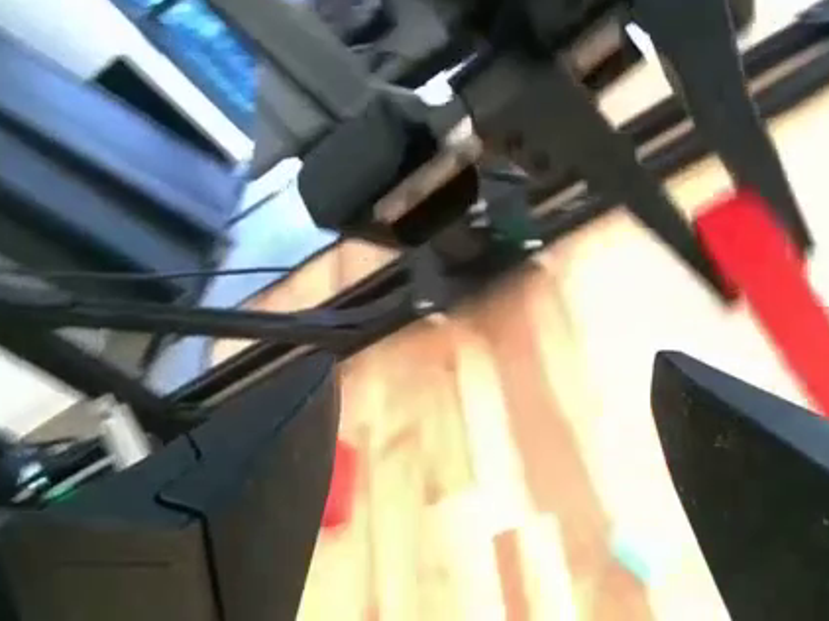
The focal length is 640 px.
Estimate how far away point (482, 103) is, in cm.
17.4
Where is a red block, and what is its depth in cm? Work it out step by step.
Location: (747, 240)
Opposite edges: (764, 329), (814, 295)
Span in the image = √((814 − 764)² + (329 − 295)²) = 60 px
True span ≈ 1.4 cm
Depth = focal length × true span ÷ span in the image = 640 × 1.4 ÷ 60 = 14.9 cm
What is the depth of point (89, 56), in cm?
314.2
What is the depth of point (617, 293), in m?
0.477
